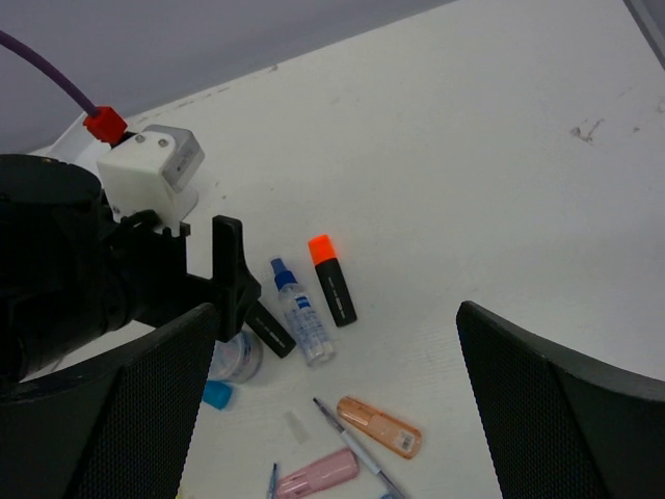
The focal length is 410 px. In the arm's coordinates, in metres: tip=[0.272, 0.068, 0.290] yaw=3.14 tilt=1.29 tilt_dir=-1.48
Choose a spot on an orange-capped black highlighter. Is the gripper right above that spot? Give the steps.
Orange-capped black highlighter: pixel (324, 257)
Spot straight below the gripper: (430, 381)
Offset right in the picture ≈ -0.102 m
Offset up in the picture ≈ 0.134 m
Picture right, in the arm's axes = (cos(yaw), sin(yaw)) = (cos(3.14), sin(3.14)) = (-1.000, 0.002)
Picture up, in the arm's axes = (-sin(yaw), cos(yaw)) = (-0.002, -1.000)
Move = offset right × picture right + offset up × picture up = -0.102 × (-1.000, 0.002) + 0.134 × (-0.002, -1.000) = (0.102, -0.134) m
Goal = tip + move = (0.272, 0.068) + (0.102, -0.134) = (0.374, -0.066) m
Distance to move = √(0.102² + (-0.134)²) = 0.168 m
Lined up (within 0.02 m)? 0.168 ≥ 0.02, so no
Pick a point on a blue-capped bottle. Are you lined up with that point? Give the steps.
Blue-capped bottle: pixel (303, 321)
Spot straight below the gripper: (430, 381)
Offset right in the picture ≈ -0.119 m
Offset up in the picture ≈ 0.060 m
Picture right, in the arm's axes = (cos(yaw), sin(yaw)) = (cos(3.14), sin(3.14)) = (-1.000, 0.002)
Picture up, in the arm's axes = (-sin(yaw), cos(yaw)) = (-0.002, -1.000)
Move = offset right × picture right + offset up × picture up = -0.119 × (-1.000, 0.002) + 0.060 × (-0.002, -1.000) = (0.119, -0.060) m
Goal = tip + move = (0.272, 0.068) + (0.119, -0.060) = (0.391, 0.008) m
Distance to move = √(0.119² + (-0.060)²) = 0.133 m
Lined up (within 0.02 m)? 0.133 ≥ 0.02, so no
